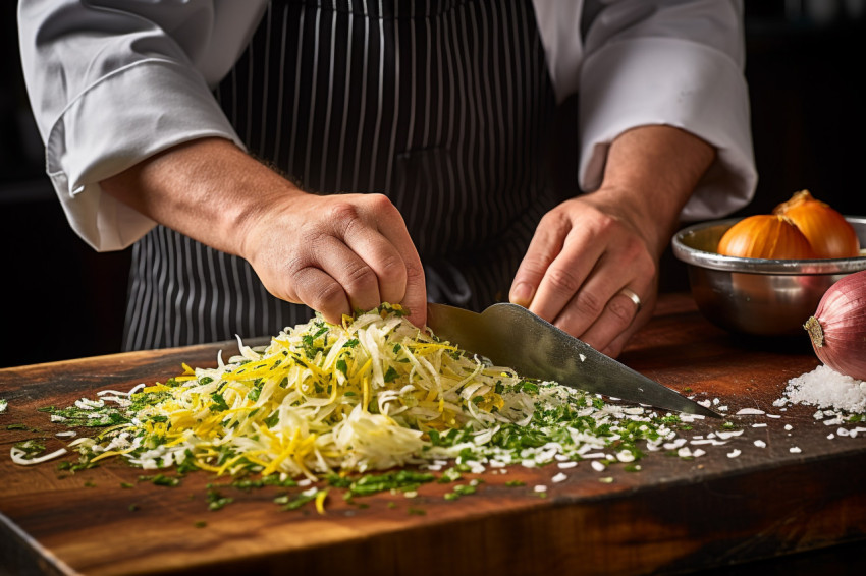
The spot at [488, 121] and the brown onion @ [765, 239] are 27.0 cm apart.
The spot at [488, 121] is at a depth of 113.0 cm.
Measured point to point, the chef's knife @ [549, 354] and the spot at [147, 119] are 29.8 cm apart.
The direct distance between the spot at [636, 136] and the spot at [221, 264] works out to 32.4 cm.
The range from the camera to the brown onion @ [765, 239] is 94.5 cm.
